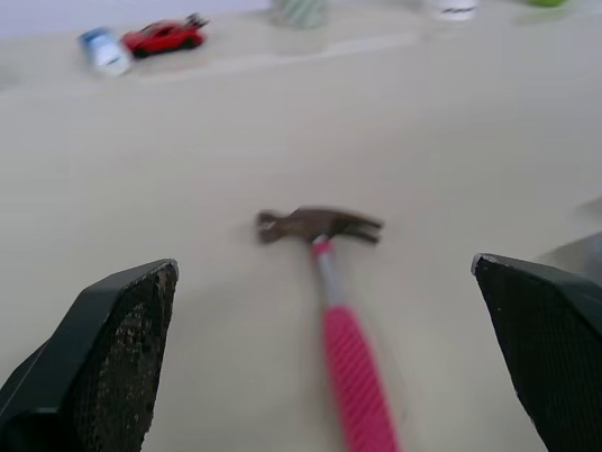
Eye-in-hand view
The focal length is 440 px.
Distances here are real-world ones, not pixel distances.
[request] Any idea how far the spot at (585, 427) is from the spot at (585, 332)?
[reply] 1.5 centimetres
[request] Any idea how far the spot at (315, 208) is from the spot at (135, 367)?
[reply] 19.9 centimetres
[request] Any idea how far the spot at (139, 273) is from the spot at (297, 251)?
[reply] 16.5 centimetres
